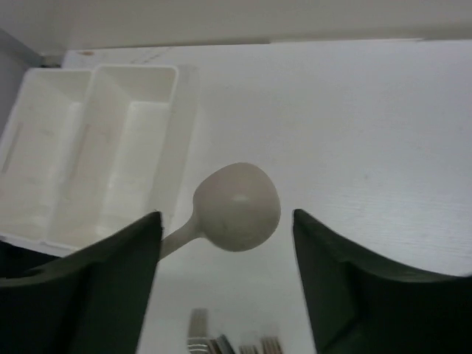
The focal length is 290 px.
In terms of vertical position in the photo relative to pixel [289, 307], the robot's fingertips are further up.
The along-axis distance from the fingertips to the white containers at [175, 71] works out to 28.6 cm.
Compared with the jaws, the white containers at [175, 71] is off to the left.
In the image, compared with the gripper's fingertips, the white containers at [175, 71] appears higher.
